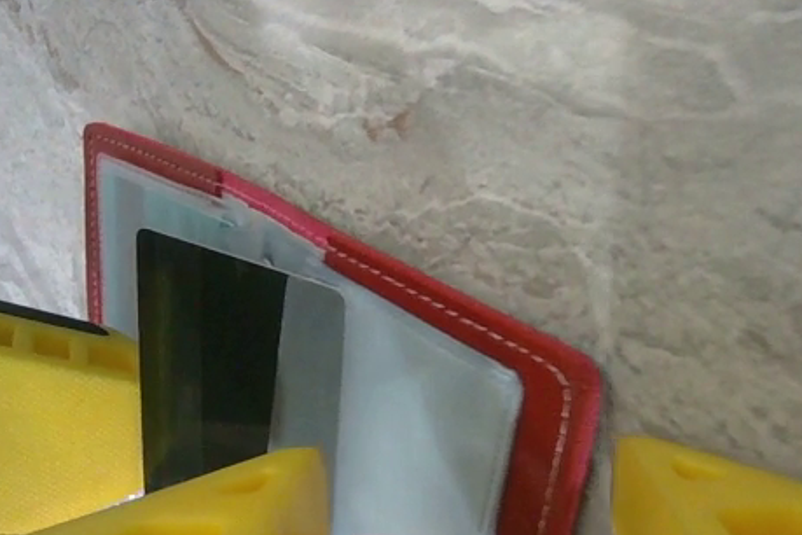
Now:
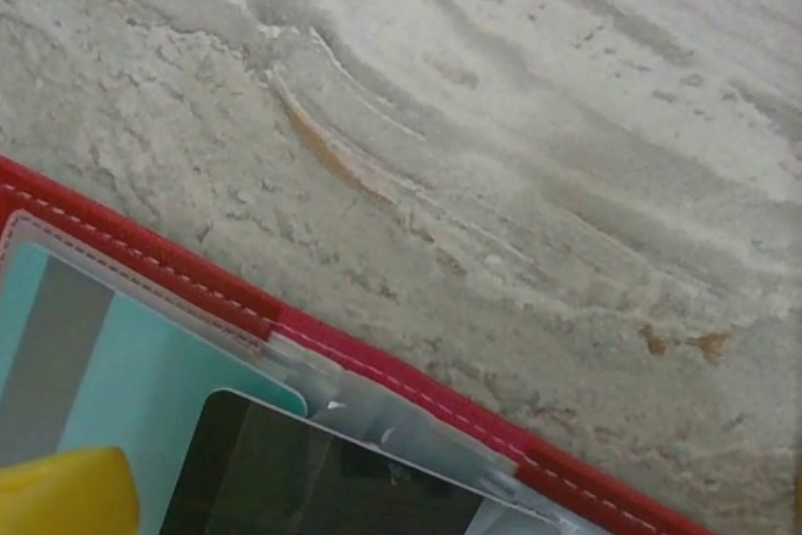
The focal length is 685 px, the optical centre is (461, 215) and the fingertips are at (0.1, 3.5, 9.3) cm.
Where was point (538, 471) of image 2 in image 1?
[335, 254]
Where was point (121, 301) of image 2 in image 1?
[147, 192]
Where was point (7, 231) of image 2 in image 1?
[98, 167]
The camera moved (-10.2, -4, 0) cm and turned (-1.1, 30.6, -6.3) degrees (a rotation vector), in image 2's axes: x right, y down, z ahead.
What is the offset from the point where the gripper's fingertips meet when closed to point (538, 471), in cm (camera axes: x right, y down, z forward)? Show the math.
Same point in image 1: (335, 254)
Lens distortion: small
Without the rotation = (335, 254) rotated by (1.1, -30.6, 6.3) degrees = (-138, 207)
Shift in x = -138 - 538 = -676 px
Pixels from centre = -138 - 461 = -599 px
Depth = (focal length * move right - pixels from centre * move ahead) / shift = (685 * (-10.2) - (-599) * 0) / (-676) = (-6987 - 0) / (-676) = -6987 / (-676) = 10.3 cm
Right of the camera = (x - centre x) * depth / focal length = (538 - 461) * 10.3 / 685 = 1.2 cm
Down from the camera = (y - centre y) * depth / focal length = (471 - 215) * 10.3 / 685 = 3.8 cm
Offset = (right, down, depth) - fingertips = (1.2, 3.8, 10.3) - (0.1, 3.5, 9.3) = (1.1, 0.3, 1.0) cm
Between the fingers? maybe
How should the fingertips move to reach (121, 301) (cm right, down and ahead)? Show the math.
Same point in image 1: (147, 192)
Lens distortion: small
Without the rotation = (147, 192) rotated by (1.1, -30.6, 6.3) degrees = (-516, 78)
Shift in x = -516 - 121 = -637 px
Pixels from centre = -516 - 461 = -977 px
Depth = (focal length * move right - pixels from centre * move ahead) / shift = (685 * (-10.2) - (-977) * 0) / (-637) = (-6987 - 0) / (-637) = -6987 / (-637) = 11.0 cm
Right of the camera = (x - centre x) * depth / focal length = (121 - 461) * 11.0 / 685 = -5.5 cm
Down from the camera = (y - centre y) * depth / focal length = (301 - 215) * 11.0 / 685 = 1.4 cm
Offset = (right, down, depth) - fingertips = (-5.5, 1.4, 11.0) - (0.1, 3.5, 9.3) = (-5.6, -2.1, 1.7) cm
Between the fingers? no
